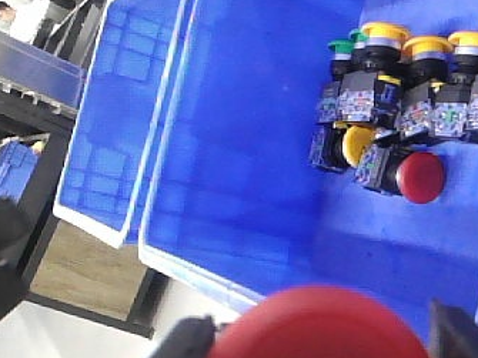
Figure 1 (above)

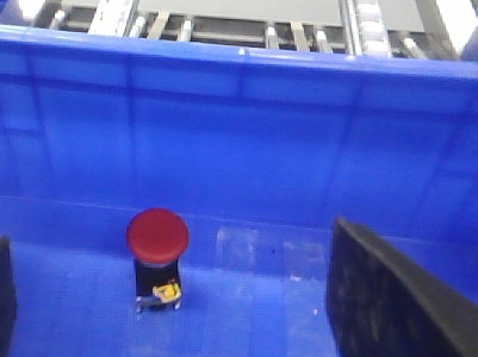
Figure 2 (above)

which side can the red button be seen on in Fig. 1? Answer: right
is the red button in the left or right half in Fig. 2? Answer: left
